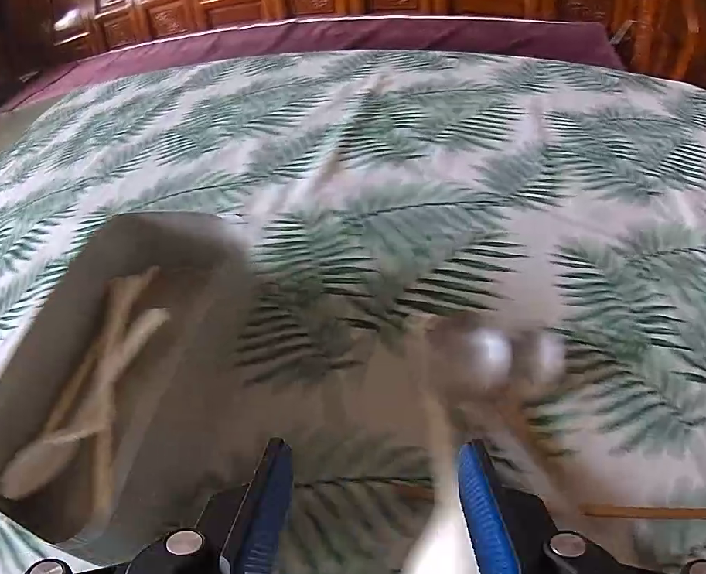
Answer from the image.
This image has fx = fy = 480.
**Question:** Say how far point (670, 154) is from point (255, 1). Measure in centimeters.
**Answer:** 120.2 cm

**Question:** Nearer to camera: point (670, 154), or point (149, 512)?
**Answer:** point (149, 512)

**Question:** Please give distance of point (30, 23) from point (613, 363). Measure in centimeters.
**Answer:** 215.0 cm

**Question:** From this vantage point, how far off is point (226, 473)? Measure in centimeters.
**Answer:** 22.9 cm

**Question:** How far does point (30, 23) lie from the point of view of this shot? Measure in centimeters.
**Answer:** 136.8 cm

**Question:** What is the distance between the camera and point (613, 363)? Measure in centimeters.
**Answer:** 24.3 cm

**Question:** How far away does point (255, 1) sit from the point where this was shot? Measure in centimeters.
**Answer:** 117.3 cm

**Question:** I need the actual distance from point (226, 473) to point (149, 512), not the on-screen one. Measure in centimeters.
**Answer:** 4.8 cm

